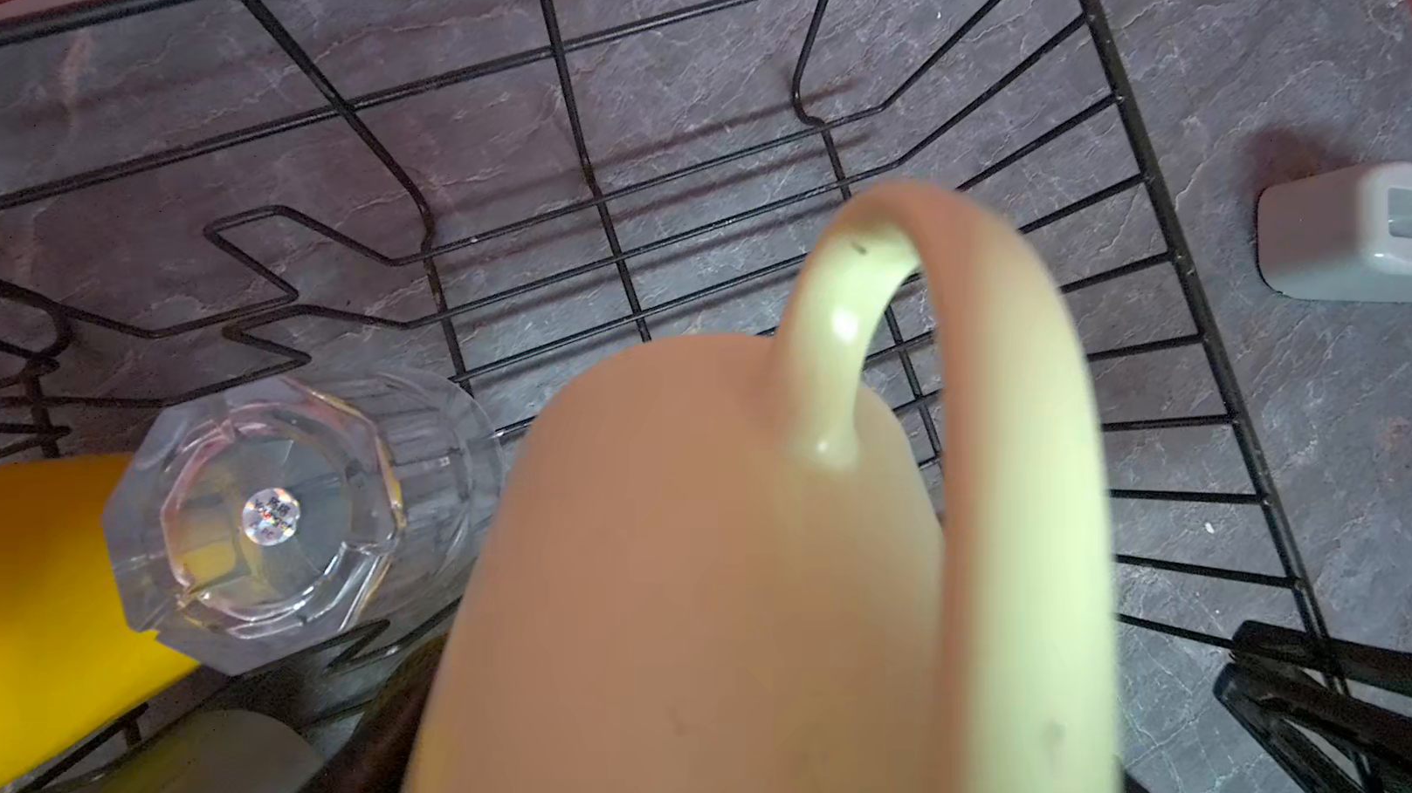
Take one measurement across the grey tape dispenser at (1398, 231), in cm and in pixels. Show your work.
Real size ≈ 7.2 cm
Edge pixels: (1398, 162), (1398, 303)
Size in the image = 303 - 162 = 141 px
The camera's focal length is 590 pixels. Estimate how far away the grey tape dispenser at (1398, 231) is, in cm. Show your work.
Distance = focal length * real size / size in the image = 590 * 7.2 / 141 = 30.1 cm
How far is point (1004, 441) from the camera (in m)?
0.042
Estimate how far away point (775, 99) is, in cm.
29.6
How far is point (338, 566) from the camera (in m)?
0.151
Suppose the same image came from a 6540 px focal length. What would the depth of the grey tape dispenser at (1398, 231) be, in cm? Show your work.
Distance = focal length * real size / size in the image = 6540 * 7.2 / 141 = 334.0 cm
